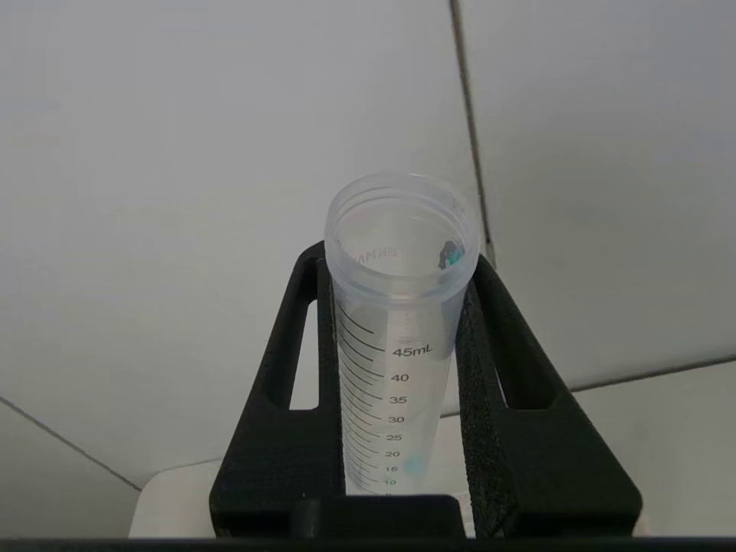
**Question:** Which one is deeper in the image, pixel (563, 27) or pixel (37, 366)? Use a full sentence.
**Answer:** Checking pixel (37, 366) against pixel (563, 27), the farther from the camera turns out to be pixel (37, 366).

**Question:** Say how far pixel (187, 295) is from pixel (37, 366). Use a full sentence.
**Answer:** The distance separating pixel (187, 295) and pixel (37, 366) is roughly 15.5 centimeters.

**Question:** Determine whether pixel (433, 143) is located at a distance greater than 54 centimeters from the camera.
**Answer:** no

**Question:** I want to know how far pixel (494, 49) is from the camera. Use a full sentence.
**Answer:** As far as I can tell, pixel (494, 49) is 23.8 centimeters from the camera.

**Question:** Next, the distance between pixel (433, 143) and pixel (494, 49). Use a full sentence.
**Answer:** From pixel (433, 143) to pixel (494, 49) it is 5.5 centimeters.

